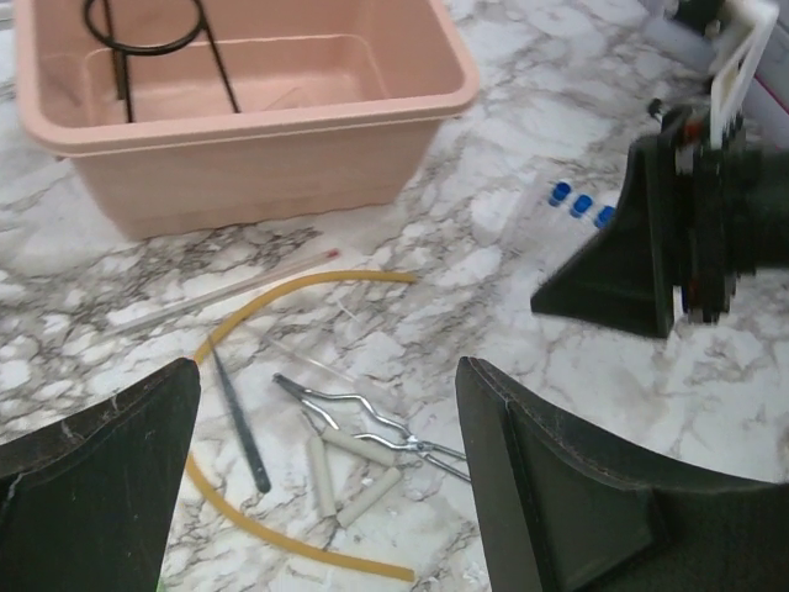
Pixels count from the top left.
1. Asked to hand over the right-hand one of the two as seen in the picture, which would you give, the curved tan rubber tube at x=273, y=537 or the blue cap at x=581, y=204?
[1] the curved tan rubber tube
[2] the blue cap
[2]
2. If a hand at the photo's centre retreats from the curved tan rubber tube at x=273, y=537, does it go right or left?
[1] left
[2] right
[2]
